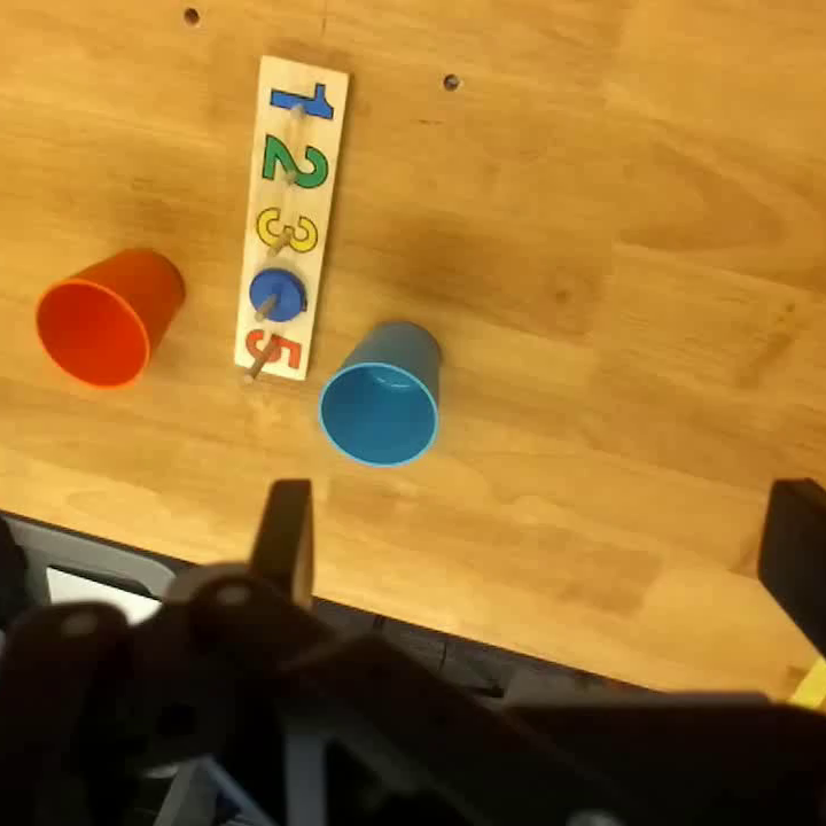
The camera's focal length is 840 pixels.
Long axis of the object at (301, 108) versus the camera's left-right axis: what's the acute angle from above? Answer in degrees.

79 degrees

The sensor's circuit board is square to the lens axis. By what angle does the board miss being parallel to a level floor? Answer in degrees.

33 degrees

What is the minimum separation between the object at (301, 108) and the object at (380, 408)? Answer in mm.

25 millimetres

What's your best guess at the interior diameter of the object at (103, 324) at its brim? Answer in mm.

70 millimetres

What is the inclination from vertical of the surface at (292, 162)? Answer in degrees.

88 degrees

